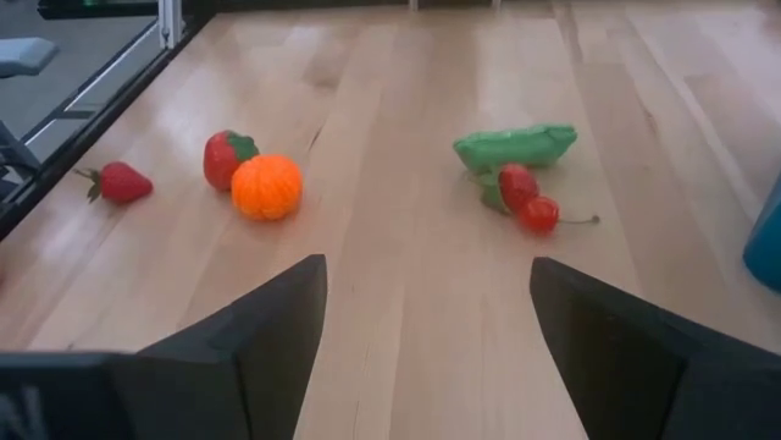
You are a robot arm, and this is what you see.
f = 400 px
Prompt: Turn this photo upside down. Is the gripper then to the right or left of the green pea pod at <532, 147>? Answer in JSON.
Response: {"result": "right"}

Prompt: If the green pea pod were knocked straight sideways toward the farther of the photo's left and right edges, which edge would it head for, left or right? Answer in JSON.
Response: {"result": "left"}

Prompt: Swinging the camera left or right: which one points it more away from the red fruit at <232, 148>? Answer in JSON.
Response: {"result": "right"}

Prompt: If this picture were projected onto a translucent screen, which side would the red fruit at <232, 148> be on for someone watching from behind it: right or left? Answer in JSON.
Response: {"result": "right"}

